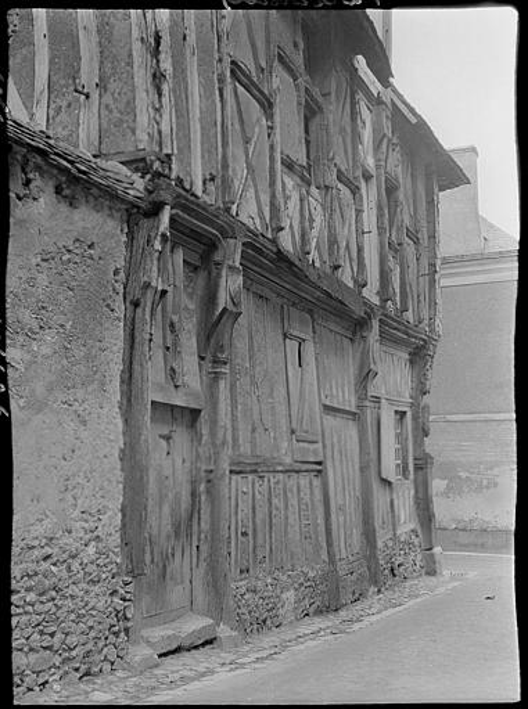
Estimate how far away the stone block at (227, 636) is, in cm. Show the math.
Edge pixels: (225, 624), (225, 650)
Real size: about 19.6 cm
Size in pixels = 650 - 624 = 26 px
Focal length: about 890 px
Distance = focal length * real size / size in pixels = 890 * 19.6 / 26 = 670.9 cm
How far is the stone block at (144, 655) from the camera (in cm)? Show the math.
Edge pixels: (126, 660), (159, 660)
Real size: about 20.7 cm
Size in pixels = 159 - 126 = 33 px
Distance = focal length * real size / size in pixels = 890 * 20.7 / 33 = 558.3 cm
